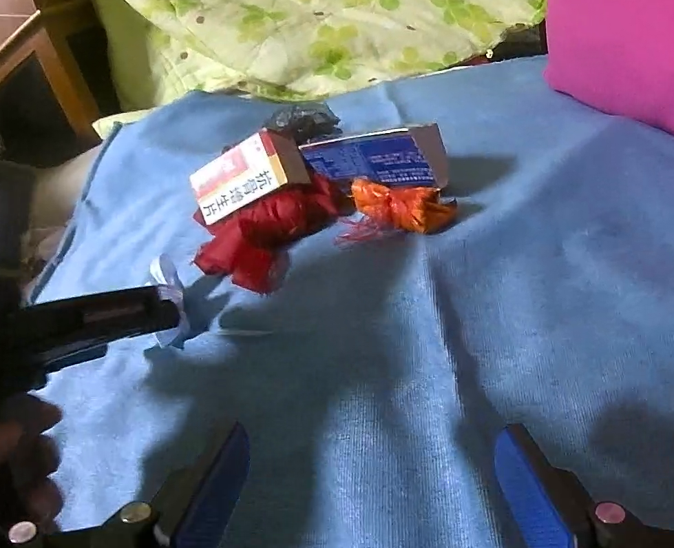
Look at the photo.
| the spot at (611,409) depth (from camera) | 14.2 centimetres. |
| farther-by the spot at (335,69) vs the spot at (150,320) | 53.7 centimetres. |
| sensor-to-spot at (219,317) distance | 28.0 centimetres. |
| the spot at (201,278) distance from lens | 33.0 centimetres. |
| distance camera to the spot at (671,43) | 22.9 centimetres. |
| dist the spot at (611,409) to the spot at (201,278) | 29.7 centimetres. |
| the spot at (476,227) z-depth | 25.3 centimetres. |
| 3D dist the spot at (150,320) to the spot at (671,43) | 42.6 centimetres. |
